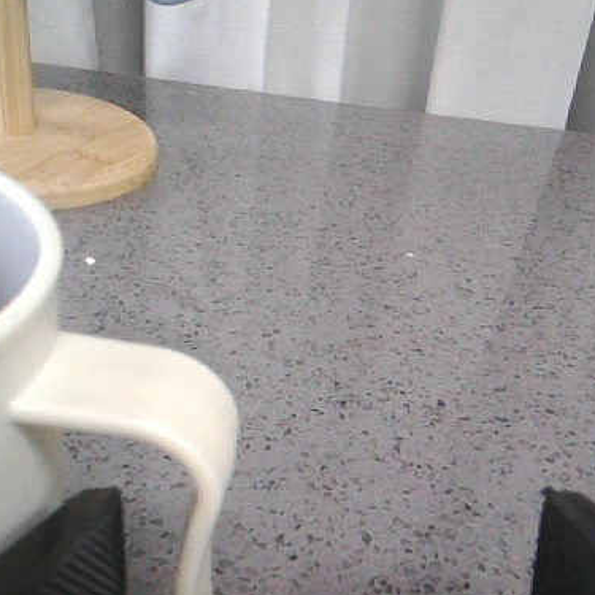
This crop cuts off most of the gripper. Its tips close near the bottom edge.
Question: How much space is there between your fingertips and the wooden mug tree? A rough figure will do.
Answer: Estimated at 0.30 m.

